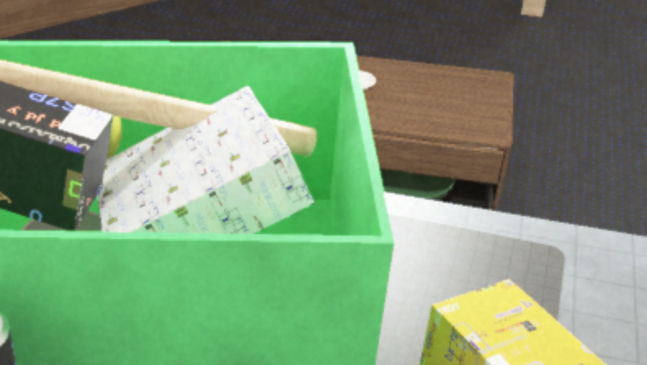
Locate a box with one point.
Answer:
(23, 151)

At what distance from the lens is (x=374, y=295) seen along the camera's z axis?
666mm

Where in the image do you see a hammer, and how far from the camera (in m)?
(61, 87), 0.760 m

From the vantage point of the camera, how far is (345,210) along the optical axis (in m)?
0.84

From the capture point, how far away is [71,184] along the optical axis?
689 millimetres

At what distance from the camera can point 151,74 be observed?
882mm

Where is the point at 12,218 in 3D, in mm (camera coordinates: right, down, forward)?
(-308, 34, 909)

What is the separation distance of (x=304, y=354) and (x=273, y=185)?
0.13 metres

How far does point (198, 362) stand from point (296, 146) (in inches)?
8.98

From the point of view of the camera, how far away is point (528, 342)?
0.72m

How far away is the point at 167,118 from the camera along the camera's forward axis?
79.4 centimetres

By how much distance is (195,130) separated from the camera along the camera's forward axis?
79.2 centimetres

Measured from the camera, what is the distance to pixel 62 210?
70.2 cm

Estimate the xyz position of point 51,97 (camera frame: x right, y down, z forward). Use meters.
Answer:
(-0.212, -0.068, 0.727)
